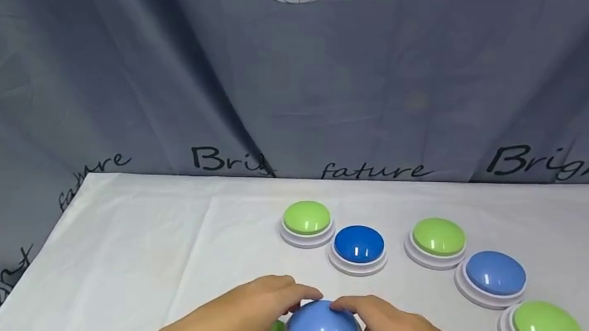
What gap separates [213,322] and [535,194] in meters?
0.594

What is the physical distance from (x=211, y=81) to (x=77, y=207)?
345 millimetres

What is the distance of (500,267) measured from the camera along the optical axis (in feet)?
1.701

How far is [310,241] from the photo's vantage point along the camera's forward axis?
0.598 meters

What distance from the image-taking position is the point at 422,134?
64.3cm

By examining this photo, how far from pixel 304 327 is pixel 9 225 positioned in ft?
1.497

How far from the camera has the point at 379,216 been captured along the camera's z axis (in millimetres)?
637

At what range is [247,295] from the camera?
0.359 metres

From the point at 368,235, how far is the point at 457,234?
13.0 cm

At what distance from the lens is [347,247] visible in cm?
57.2

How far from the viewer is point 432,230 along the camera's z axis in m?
0.576

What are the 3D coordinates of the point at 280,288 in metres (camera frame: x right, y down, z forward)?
(-0.014, 0.135, 0.373)

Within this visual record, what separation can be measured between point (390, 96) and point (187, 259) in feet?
1.324

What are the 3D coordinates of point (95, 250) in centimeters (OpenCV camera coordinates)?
(-31.2, 14.7, 59.5)

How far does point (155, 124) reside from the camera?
65.2cm

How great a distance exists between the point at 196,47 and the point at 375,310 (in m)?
0.425

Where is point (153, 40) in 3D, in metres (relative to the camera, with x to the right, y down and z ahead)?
(-0.184, -0.178, 0.540)

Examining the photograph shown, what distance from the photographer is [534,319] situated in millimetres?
448
